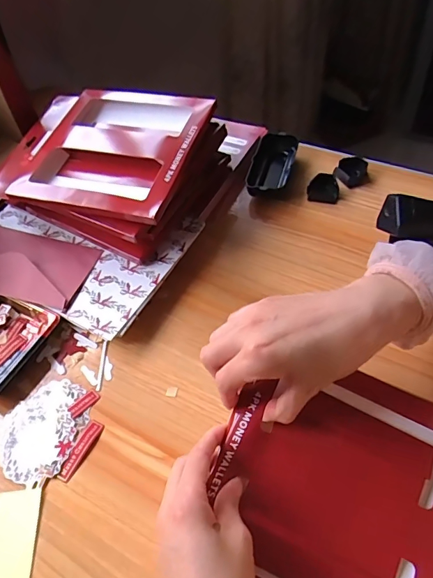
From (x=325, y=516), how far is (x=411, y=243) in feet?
0.71

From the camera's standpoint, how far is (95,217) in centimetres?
45.7

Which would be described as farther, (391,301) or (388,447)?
(388,447)

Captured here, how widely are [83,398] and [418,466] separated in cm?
31.0

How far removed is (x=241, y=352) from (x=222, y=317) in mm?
168

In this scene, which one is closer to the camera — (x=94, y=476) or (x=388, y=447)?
(x=388, y=447)

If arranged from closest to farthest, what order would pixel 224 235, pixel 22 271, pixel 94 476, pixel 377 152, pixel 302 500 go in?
pixel 302 500 < pixel 94 476 < pixel 22 271 < pixel 224 235 < pixel 377 152

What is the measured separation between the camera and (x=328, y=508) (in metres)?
0.31

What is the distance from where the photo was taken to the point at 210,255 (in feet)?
1.68

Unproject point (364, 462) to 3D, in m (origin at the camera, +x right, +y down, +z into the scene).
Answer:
(0.118, 0.138, 0.323)

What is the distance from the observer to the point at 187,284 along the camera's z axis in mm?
486

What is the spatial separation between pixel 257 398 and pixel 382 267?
14.2cm

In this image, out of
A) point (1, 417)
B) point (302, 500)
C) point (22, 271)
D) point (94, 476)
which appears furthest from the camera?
point (22, 271)

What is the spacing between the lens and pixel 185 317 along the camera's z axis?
0.46 meters

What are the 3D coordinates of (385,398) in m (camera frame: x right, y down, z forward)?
(0.138, 0.089, 0.335)

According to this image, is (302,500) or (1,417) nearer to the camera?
(302,500)

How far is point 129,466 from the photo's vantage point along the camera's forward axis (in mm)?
372

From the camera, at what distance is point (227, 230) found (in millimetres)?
532

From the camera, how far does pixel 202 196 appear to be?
1.779ft

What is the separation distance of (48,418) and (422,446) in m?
0.34

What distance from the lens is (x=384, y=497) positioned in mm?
313

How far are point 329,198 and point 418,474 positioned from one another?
1.126 feet

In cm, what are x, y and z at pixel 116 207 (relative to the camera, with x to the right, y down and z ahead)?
(-10.2, -8.3, 44.2)
